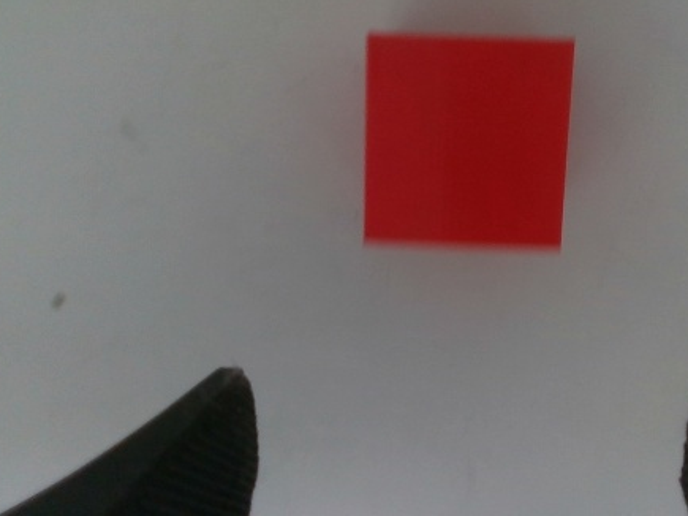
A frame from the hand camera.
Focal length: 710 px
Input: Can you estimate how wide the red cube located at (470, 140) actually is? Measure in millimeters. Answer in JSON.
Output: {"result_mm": 48}
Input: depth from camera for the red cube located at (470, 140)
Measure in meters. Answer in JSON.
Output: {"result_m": 0.172}
